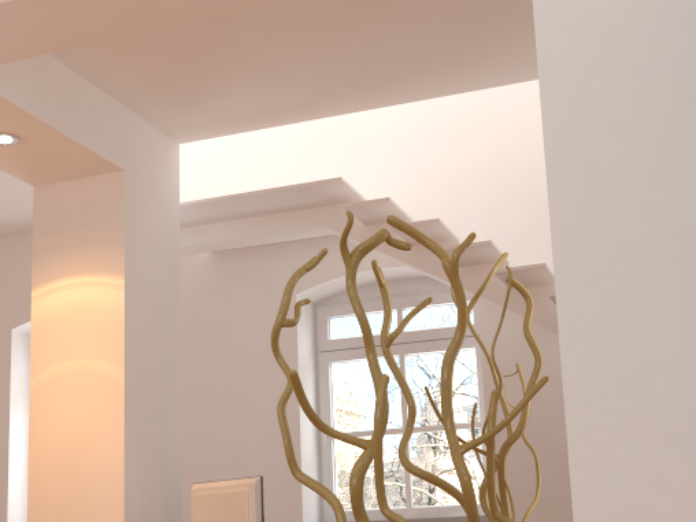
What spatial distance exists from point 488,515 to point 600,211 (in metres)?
0.52

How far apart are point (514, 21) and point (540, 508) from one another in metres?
3.13

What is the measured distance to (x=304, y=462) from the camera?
8.39 meters

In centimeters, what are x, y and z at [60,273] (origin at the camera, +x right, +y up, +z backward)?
(-169, -7, -706)

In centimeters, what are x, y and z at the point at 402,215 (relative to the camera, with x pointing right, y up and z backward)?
(34, 28, -765)

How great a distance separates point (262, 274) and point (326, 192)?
4.23 ft

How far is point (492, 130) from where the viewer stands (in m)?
8.43

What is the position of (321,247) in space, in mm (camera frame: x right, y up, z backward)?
(-192, 96, -8653)

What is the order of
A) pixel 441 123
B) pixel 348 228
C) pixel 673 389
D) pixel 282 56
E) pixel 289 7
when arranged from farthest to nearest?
pixel 441 123 > pixel 282 56 > pixel 289 7 > pixel 348 228 > pixel 673 389

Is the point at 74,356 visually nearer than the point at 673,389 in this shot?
No

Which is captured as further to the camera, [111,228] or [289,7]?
[111,228]

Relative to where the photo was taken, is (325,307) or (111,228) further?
(325,307)

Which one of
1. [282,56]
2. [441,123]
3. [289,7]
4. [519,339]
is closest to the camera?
[289,7]

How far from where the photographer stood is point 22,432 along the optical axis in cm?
935

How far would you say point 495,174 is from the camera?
27.4ft

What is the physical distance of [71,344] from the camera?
22.7ft

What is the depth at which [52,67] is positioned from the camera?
646 cm

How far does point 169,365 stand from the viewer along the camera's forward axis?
729cm

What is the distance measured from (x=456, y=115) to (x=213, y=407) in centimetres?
268

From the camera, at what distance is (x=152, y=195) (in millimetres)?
7371

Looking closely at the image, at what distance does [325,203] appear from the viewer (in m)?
7.91

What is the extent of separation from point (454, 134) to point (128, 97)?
8.16ft

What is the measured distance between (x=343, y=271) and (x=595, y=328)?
7136 millimetres
